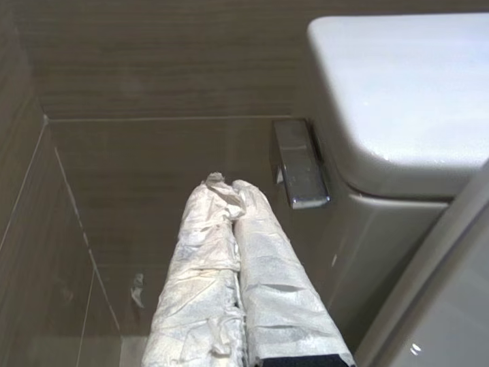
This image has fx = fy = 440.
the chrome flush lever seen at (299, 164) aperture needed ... 3 cm
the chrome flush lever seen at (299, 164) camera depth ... 32 cm
